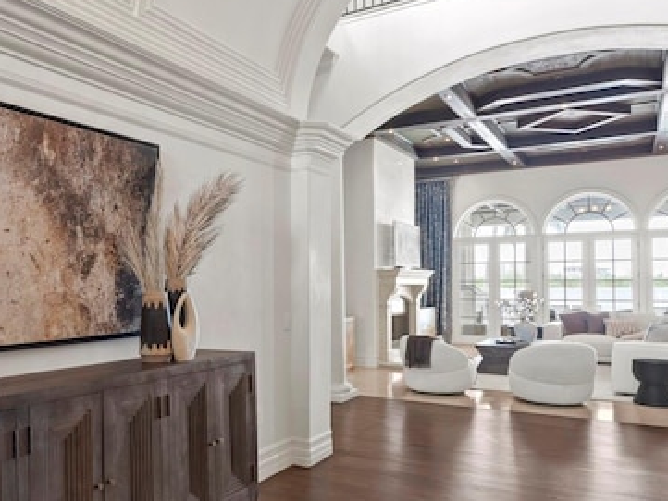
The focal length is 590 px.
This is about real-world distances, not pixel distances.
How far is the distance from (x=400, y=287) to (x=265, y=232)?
5996mm

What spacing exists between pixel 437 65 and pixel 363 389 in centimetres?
404

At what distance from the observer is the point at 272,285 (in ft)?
14.1

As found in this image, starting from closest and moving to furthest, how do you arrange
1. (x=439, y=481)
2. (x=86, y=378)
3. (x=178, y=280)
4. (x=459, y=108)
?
1. (x=86, y=378)
2. (x=178, y=280)
3. (x=439, y=481)
4. (x=459, y=108)

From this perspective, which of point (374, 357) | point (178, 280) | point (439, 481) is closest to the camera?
point (178, 280)

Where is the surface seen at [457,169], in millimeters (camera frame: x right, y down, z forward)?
(2447, -1631, 12442)

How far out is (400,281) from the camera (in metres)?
9.89

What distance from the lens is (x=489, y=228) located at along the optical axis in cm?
1263

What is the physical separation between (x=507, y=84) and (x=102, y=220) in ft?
19.9

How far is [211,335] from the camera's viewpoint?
3.63 metres

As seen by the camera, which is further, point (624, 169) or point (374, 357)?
point (624, 169)

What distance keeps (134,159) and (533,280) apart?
10.5 m

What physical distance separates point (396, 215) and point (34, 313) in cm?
826

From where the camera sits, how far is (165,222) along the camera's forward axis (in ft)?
10.7

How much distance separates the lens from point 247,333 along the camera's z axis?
399cm

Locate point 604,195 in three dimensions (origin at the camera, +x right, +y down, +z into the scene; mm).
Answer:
(4989, -1014, 11832)

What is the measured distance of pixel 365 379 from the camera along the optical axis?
8.32 metres

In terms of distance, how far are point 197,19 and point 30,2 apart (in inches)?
49.8

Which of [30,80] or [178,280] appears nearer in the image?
[30,80]

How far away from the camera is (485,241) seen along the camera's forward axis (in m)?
12.6

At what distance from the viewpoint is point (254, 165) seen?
4.13 metres

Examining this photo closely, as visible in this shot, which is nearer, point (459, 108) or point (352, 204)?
point (459, 108)

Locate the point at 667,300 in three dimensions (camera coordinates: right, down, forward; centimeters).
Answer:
(596, 94, 1149)
